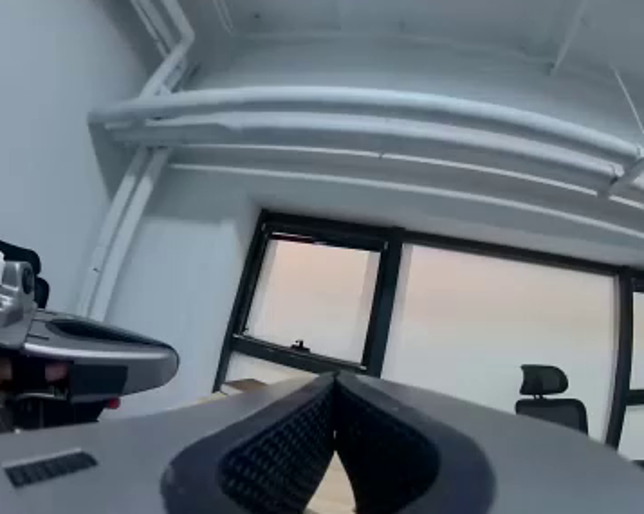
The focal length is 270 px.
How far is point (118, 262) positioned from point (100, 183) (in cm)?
59.9

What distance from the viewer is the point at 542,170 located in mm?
997

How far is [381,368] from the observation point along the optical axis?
4.603 ft

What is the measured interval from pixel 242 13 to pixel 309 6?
1.817ft

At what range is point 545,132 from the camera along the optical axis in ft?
2.639

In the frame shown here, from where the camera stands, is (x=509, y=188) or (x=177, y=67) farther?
(x=177, y=67)

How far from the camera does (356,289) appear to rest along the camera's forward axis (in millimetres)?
1612

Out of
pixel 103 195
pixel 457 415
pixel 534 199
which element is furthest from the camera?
pixel 103 195

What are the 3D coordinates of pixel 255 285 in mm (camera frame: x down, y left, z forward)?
(185, 423, 1708)

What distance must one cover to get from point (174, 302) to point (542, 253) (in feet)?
7.339

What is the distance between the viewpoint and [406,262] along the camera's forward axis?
5.259ft

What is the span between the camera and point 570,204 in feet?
3.811

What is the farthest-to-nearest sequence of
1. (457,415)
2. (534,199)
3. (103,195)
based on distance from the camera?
(103,195) > (534,199) > (457,415)

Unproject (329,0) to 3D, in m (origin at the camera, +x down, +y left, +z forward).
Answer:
(-1.782, -0.024, 1.449)

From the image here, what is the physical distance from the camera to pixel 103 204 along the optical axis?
1.550 m

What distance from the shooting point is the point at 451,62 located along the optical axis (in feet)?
4.735

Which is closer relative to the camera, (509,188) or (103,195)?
(509,188)

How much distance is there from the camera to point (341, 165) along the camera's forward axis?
144.1cm

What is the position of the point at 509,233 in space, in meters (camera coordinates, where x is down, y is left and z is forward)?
(-0.117, -1.011, 1.278)

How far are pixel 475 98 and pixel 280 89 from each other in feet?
3.871

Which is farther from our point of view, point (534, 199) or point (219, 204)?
point (219, 204)

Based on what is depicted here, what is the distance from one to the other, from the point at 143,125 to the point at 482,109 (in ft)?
6.022

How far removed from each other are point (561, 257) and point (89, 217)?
3.024 metres
